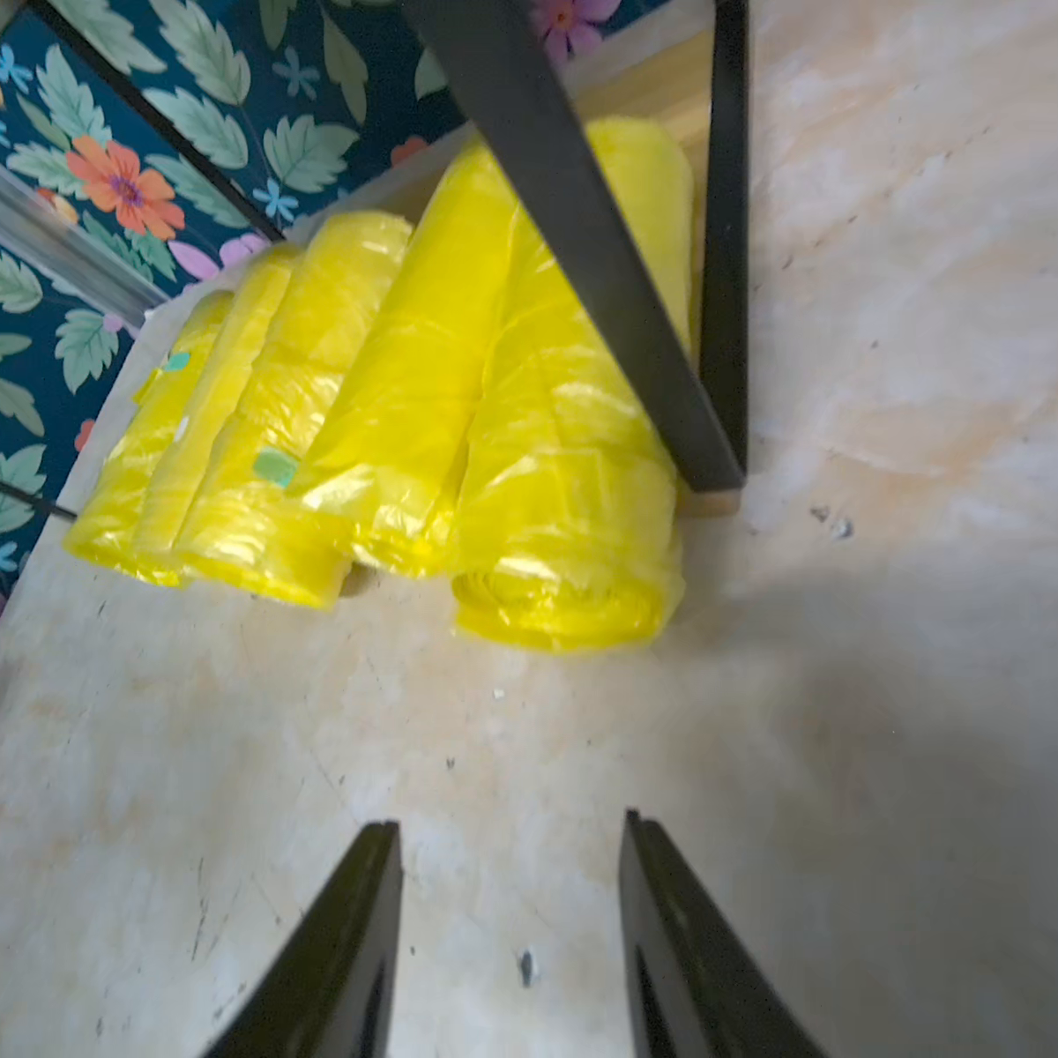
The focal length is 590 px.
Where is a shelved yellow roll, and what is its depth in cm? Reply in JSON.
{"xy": [256, 541], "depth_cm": 18.2}
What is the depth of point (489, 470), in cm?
14.2
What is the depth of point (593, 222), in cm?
9.0
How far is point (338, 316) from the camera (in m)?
0.208
